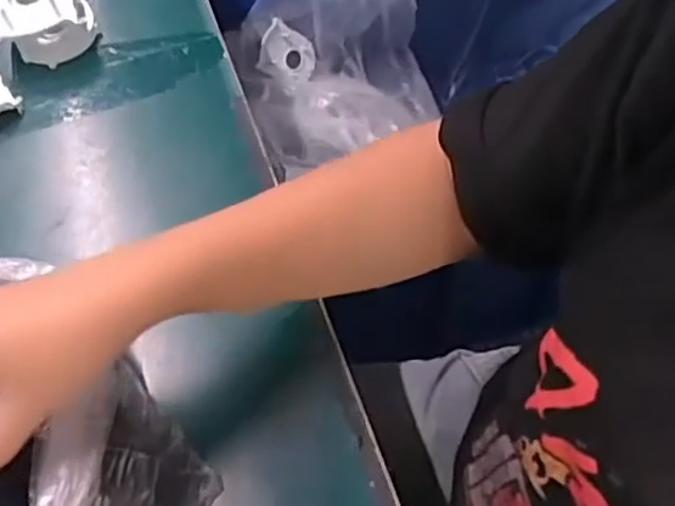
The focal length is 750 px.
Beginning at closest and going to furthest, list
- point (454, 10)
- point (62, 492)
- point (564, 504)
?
1. point (564, 504)
2. point (62, 492)
3. point (454, 10)

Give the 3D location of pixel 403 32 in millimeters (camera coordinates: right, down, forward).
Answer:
(82, -277, 927)

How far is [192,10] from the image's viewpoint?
56.9 cm

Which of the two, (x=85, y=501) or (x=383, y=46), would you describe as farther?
(x=383, y=46)

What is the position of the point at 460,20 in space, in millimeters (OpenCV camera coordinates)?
(157, -300, 955)

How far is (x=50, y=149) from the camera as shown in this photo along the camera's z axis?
1.698ft

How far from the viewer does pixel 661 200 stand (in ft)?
0.927

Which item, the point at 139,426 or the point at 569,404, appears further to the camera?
the point at 139,426

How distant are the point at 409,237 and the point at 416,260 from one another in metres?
0.017

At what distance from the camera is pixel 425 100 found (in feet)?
3.050

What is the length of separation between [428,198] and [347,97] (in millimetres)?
472

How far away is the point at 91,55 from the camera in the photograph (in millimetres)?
564

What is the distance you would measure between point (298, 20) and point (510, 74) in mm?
340

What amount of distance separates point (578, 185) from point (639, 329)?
0.086m

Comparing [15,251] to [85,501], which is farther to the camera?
[15,251]

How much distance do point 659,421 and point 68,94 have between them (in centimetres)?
45.0

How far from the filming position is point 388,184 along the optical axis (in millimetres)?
396

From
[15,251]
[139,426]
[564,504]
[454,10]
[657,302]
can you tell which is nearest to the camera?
[657,302]

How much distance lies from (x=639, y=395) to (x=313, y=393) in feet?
0.672

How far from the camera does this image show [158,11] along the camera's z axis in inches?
22.35

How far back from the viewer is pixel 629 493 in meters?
0.261

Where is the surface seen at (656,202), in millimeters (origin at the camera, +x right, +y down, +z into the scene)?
(116, -19, 285)

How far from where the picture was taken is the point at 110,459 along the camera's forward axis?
0.360 metres
